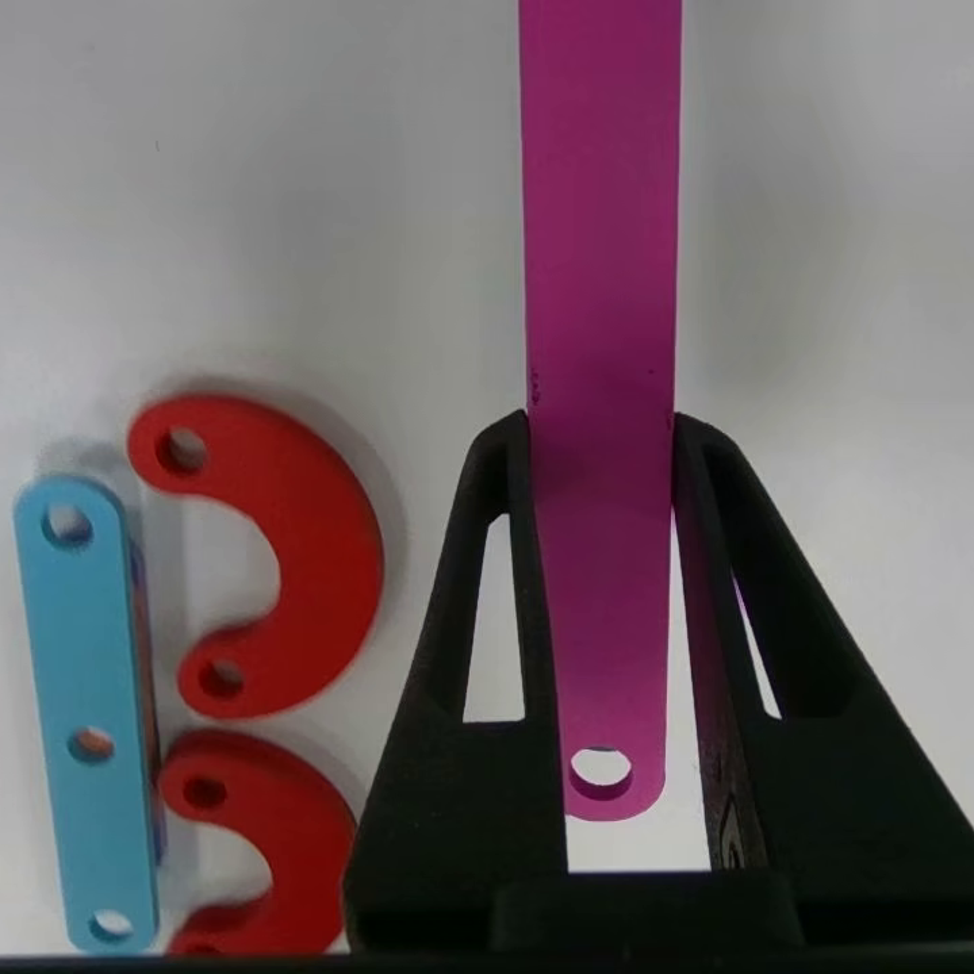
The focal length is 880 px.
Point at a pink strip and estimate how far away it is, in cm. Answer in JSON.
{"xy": [599, 45], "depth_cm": 10.8}
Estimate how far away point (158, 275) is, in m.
0.163
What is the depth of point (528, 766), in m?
0.076
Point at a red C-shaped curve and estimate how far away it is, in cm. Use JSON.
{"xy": [263, 468], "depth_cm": 16.7}
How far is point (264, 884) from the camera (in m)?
0.211
